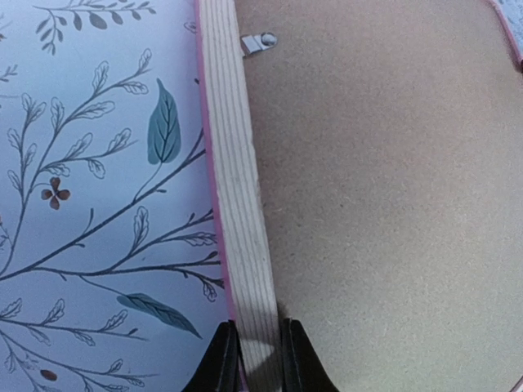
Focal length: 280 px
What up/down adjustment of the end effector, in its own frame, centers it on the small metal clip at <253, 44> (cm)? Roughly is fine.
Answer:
up 10 cm
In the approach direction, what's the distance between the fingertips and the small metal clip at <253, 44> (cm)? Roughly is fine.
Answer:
6 cm
